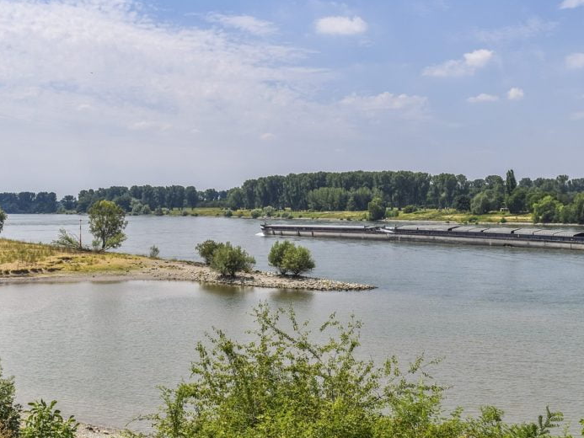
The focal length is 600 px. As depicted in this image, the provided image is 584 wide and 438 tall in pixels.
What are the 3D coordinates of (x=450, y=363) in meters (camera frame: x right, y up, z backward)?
(8.13, -7.43, -31.55)

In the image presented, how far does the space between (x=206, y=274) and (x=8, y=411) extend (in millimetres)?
47805

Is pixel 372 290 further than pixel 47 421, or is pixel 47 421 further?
pixel 372 290

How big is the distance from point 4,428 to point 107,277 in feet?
161

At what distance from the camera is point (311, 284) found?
60.5m

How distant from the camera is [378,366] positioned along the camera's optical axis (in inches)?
1133

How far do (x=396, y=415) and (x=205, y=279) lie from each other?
51.4 meters

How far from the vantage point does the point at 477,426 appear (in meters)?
14.2

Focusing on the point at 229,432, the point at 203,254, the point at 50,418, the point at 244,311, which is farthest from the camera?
the point at 203,254

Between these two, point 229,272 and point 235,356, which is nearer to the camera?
point 235,356

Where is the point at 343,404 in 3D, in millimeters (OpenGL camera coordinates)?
(1025, -3743, -12300)

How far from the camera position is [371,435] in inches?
464

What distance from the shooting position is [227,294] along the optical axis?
55.9 m

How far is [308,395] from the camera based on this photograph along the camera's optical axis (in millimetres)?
13087

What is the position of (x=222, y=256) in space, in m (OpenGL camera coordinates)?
(-7.56, -4.08, -65.10)

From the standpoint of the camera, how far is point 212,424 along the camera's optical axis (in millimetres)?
11637

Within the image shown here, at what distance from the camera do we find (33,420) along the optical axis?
49.0 feet

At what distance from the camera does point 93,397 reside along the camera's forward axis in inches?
1015

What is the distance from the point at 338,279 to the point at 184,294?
1803 cm

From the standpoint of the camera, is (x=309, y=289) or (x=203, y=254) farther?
(x=203, y=254)

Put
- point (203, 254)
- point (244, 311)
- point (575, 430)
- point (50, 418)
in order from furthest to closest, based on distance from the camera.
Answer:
point (203, 254)
point (244, 311)
point (575, 430)
point (50, 418)

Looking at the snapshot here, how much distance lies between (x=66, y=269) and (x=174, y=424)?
60778 millimetres

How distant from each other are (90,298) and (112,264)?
20.2m
